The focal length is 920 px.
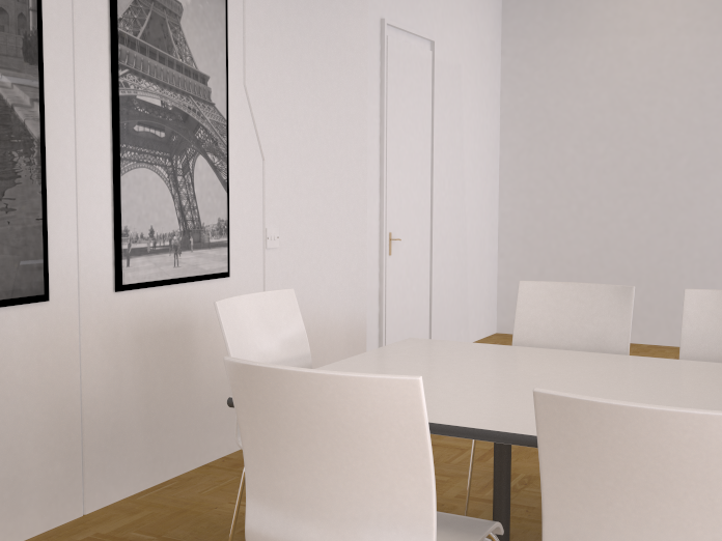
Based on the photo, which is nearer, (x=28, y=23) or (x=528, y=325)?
(x=28, y=23)

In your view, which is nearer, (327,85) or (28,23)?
(28,23)

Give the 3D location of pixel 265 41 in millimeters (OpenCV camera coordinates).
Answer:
(-485, -1158, 4666)

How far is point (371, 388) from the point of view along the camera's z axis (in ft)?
6.03

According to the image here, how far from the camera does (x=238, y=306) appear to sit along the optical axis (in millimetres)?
3124

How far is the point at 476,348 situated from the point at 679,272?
16.2 ft

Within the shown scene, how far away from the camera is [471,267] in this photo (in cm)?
787

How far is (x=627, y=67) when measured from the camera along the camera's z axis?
7.79 m

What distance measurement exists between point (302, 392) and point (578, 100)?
665cm

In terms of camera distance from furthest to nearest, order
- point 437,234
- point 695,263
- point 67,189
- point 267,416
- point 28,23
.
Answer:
1. point 695,263
2. point 437,234
3. point 67,189
4. point 28,23
5. point 267,416

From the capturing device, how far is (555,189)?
26.8ft

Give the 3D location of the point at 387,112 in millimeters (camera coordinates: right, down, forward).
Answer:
(181, -1077, 6257)

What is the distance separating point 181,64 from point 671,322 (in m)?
5.24

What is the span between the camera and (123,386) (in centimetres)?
386

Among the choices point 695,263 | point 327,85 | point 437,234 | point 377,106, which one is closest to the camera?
point 327,85

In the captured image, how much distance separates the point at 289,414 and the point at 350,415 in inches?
5.9

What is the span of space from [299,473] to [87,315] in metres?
1.91

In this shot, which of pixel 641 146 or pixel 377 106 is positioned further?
pixel 641 146

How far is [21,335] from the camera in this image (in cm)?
337

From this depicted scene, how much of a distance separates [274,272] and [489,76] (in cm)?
397

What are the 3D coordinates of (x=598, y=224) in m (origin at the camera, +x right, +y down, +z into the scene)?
(2.07, -0.40, 8.01)

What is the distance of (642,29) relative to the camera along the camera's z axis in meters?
7.71

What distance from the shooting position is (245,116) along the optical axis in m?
4.54
